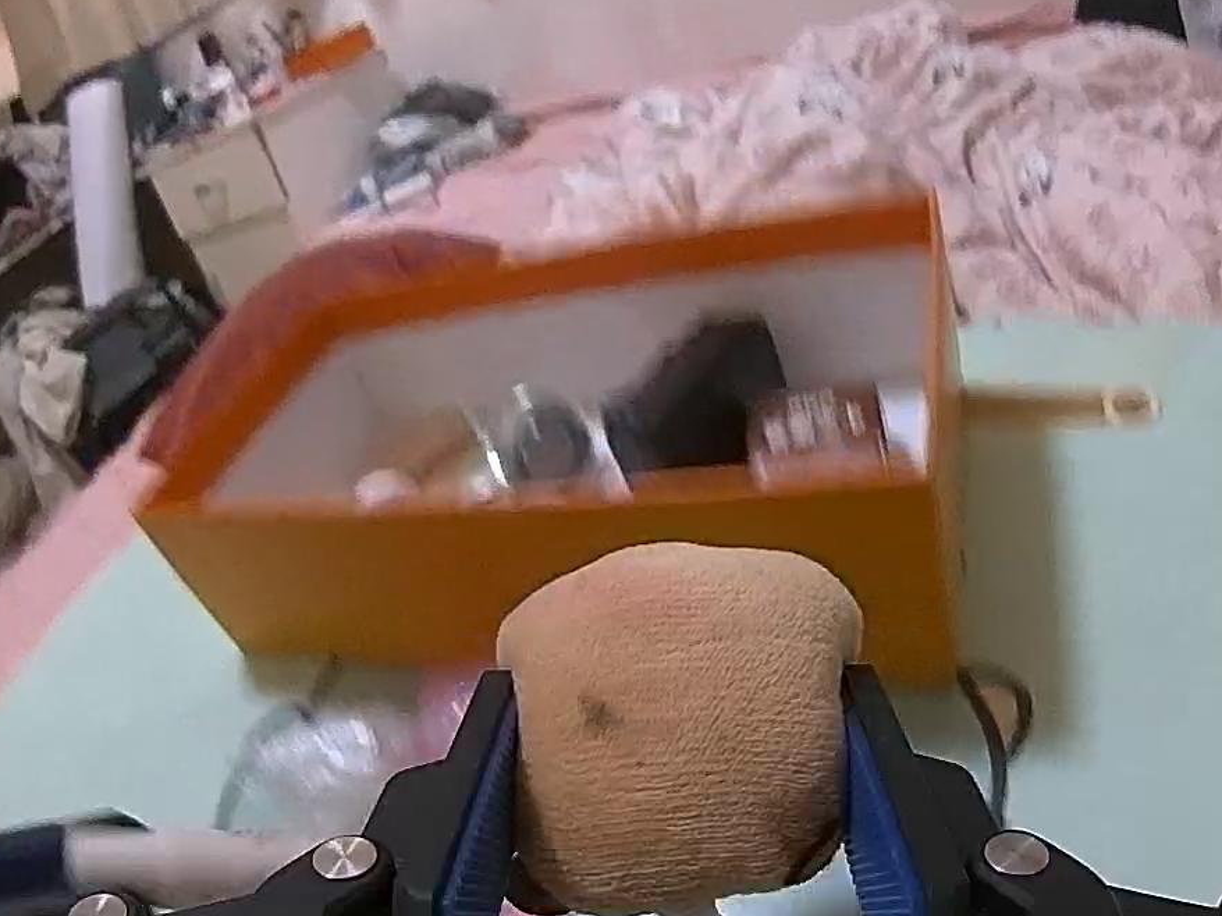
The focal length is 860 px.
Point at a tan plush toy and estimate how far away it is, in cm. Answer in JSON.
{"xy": [674, 670], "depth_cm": 10.0}
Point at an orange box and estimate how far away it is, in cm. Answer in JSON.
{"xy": [256, 519], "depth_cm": 21.4}
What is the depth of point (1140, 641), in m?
0.182
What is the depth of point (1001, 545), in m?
0.220
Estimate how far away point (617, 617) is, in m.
0.107
